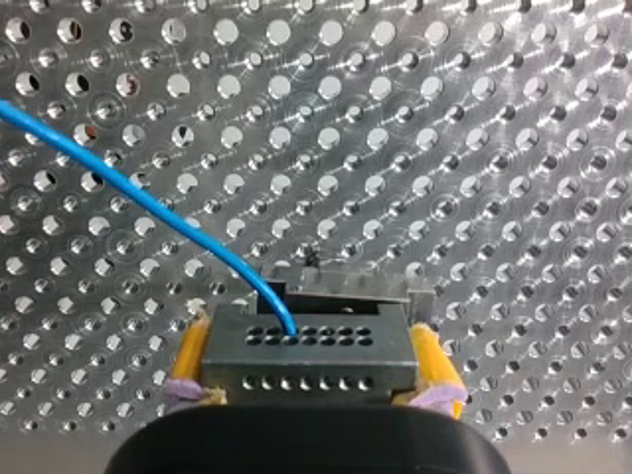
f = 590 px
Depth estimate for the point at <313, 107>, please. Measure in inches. Maybe 9.2 in.
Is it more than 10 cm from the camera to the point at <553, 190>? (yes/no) yes
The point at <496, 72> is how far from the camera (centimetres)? Close to 22.9 cm.
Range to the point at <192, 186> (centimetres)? 24.8 cm or so.
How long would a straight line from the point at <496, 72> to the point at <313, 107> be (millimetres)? I get 71 mm.
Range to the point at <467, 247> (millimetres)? Depth: 257 mm.
